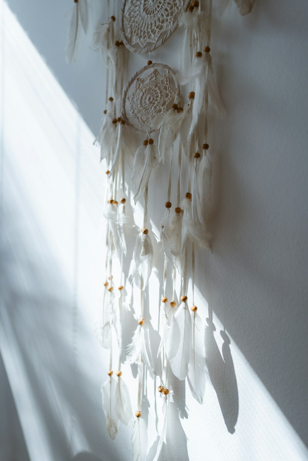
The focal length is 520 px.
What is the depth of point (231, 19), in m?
0.694
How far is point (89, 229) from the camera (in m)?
0.919
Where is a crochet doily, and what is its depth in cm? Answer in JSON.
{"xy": [148, 96], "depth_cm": 78.1}
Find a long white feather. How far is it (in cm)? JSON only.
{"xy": [197, 361], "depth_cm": 70.5}
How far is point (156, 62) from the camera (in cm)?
78.3
